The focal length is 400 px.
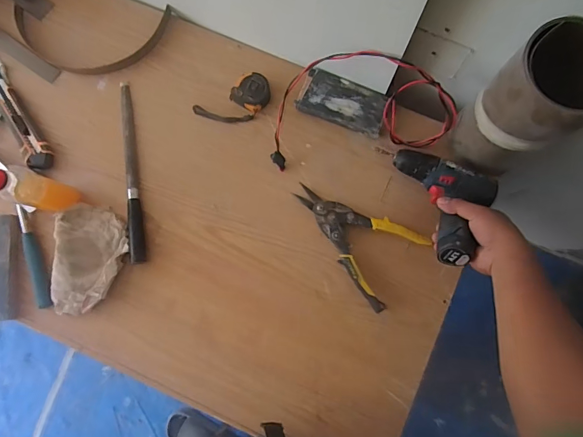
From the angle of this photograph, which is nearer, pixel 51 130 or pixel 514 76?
pixel 514 76

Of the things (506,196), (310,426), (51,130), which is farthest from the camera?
(506,196)

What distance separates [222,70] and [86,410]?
3.626 ft

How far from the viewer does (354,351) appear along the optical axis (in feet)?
2.08

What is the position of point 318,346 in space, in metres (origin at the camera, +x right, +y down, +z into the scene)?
(0.044, 0.205, 0.642)

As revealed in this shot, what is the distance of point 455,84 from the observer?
668mm

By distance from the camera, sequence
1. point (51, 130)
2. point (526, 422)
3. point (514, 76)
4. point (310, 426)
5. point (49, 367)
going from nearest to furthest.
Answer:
point (526, 422)
point (514, 76)
point (310, 426)
point (51, 130)
point (49, 367)

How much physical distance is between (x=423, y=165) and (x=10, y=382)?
4.486 ft

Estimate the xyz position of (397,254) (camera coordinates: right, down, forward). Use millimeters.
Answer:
(176, 59, 657)

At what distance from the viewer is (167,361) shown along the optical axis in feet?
2.15

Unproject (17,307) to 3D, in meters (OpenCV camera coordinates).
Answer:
(-0.452, 0.147, 0.666)

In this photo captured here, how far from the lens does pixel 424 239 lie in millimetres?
653

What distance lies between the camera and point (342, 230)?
659mm

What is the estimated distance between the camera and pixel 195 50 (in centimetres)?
72.5

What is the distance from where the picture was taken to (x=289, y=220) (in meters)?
0.68

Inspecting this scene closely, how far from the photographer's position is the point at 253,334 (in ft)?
2.18

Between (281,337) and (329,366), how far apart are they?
0.09 meters

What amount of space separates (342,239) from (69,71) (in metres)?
0.58

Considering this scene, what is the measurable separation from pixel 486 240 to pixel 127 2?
28.85 inches

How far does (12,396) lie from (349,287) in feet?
3.95

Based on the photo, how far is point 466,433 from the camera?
1.15 m

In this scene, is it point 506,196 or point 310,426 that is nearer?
point 310,426

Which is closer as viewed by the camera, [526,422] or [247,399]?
[526,422]
